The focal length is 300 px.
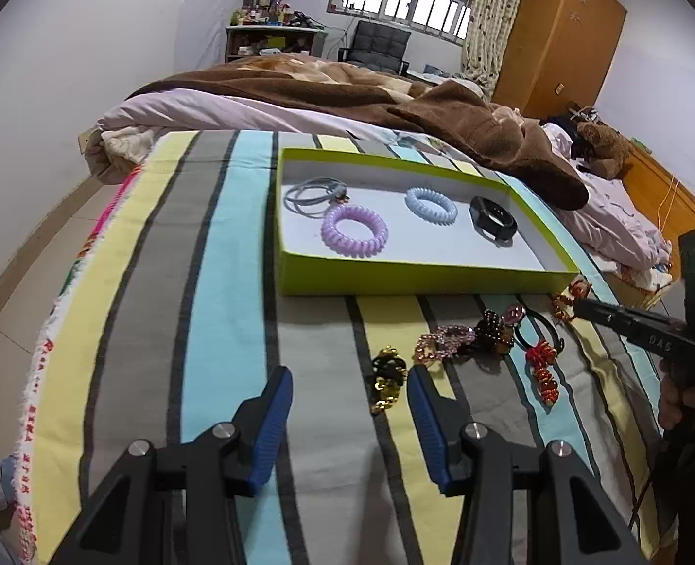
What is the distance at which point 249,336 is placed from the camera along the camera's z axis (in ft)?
0.52

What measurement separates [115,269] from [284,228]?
131 mm

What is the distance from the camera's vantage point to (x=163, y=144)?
28.7 cm

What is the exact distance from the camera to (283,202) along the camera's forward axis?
0.24m

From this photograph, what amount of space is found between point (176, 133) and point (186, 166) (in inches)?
4.18

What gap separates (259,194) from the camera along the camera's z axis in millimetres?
248

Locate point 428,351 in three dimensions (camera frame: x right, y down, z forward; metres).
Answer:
(0.049, 0.041, 0.172)

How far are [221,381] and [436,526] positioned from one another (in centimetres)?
13.0

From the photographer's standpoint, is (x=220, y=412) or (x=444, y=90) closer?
(x=220, y=412)

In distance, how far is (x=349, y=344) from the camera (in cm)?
16.8

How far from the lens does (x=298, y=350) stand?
15.9 centimetres

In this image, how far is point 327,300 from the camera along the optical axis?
18.7 cm

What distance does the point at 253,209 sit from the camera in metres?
0.23

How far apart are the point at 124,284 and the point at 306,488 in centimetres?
16.4

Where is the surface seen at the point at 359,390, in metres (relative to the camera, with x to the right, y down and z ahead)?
(0.006, 0.057, 0.150)

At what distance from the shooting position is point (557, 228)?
14.00 inches

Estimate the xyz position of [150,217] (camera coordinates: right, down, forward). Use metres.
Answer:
(-0.161, -0.056, 0.203)

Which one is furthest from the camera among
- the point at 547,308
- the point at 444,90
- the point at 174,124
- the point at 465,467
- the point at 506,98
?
the point at 506,98

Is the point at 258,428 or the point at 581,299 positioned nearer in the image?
the point at 258,428

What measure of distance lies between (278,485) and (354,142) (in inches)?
15.13

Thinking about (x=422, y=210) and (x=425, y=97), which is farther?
(x=425, y=97)

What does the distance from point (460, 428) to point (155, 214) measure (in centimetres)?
25.4

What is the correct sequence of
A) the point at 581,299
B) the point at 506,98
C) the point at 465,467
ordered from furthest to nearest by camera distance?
the point at 506,98 > the point at 581,299 > the point at 465,467
